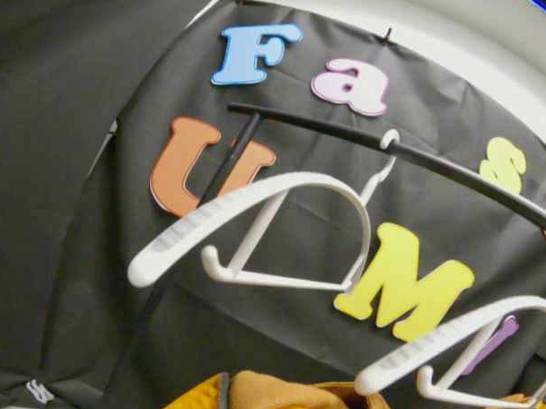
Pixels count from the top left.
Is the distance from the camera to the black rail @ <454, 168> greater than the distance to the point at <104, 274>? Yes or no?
No.
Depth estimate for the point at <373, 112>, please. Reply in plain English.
The picture puts the point at <373, 112> at a depth of 76.3 centimetres.
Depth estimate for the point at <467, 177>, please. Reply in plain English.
The point at <467, 177> is at a depth of 20.6 centimetres.
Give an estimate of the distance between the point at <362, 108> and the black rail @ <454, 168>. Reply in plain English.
Measured point to point, the point at <362, 108> and the black rail @ <454, 168> are 62.8 centimetres apart.
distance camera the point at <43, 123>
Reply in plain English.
The point at <43, 123> appears at a camera distance of 51.3 centimetres.
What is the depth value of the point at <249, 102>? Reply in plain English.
Along the camera's viewing axis, the point at <249, 102> is 81.0 centimetres out.
